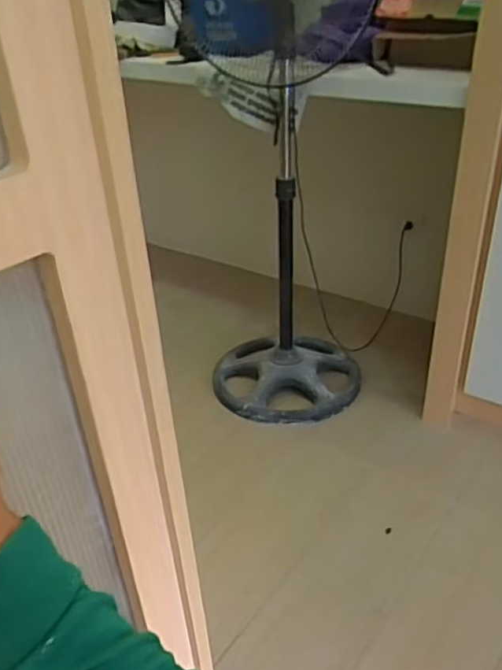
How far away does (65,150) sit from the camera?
406 mm

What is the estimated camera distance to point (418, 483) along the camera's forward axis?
1.42 metres

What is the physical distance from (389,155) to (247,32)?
52.8cm

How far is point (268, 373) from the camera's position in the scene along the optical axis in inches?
64.98

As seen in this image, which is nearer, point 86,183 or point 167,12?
point 86,183

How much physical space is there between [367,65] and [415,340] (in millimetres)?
754

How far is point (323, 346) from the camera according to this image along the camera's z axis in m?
1.77

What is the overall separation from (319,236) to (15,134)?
1776 millimetres

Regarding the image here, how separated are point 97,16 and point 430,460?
130.9cm

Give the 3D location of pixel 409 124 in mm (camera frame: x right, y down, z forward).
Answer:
(434, -568, 1696)

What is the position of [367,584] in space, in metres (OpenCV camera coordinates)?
(0.228, 0.490, 1.155)

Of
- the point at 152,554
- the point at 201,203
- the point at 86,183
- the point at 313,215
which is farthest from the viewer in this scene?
the point at 313,215

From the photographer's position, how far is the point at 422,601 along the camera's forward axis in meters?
1.09

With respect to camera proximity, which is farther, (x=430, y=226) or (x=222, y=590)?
(x=430, y=226)

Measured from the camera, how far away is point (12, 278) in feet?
1.40

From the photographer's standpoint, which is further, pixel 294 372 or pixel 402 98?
pixel 294 372

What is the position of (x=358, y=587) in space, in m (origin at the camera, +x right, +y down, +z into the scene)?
(0.210, 0.495, 1.154)

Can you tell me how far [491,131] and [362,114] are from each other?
767 millimetres

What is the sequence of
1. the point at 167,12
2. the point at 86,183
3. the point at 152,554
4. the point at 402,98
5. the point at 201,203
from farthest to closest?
the point at 167,12, the point at 201,203, the point at 402,98, the point at 152,554, the point at 86,183

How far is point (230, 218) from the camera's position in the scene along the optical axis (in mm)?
1481

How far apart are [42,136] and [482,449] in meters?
1.33

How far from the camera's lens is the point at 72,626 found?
0.908 feet

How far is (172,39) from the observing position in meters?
1.69
